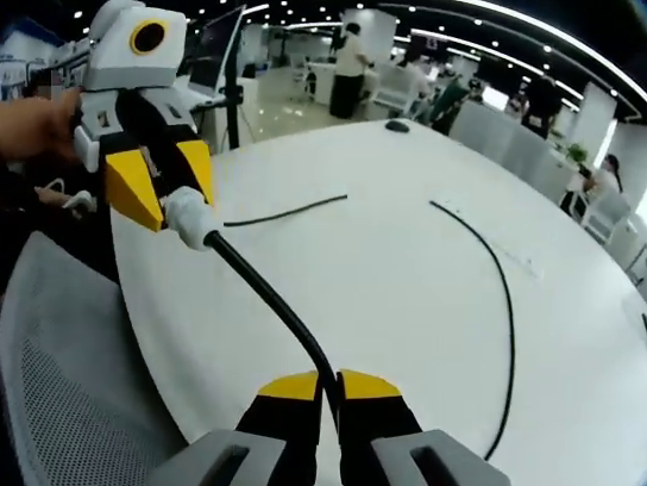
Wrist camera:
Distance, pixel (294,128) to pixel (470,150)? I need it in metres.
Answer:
2.542 m
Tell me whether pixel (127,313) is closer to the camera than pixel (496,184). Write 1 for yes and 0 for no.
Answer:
1
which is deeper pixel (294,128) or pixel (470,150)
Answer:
pixel (294,128)
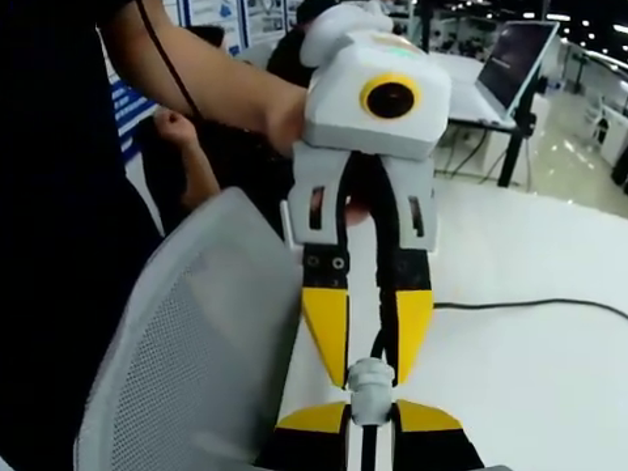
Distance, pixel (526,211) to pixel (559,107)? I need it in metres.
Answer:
5.454 m
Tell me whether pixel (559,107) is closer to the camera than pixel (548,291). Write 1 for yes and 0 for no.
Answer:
0
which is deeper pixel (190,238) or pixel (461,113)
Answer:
pixel (461,113)
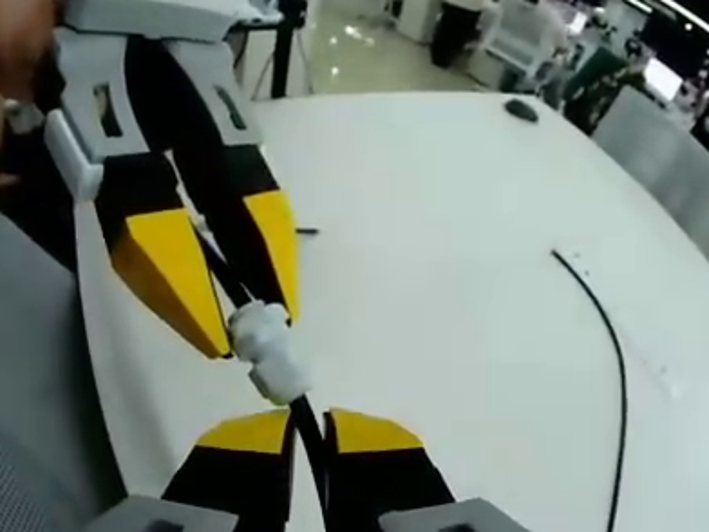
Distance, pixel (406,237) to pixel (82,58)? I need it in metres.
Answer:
0.387 m
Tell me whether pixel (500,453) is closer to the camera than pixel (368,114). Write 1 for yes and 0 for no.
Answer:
1
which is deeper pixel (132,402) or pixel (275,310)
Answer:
pixel (132,402)
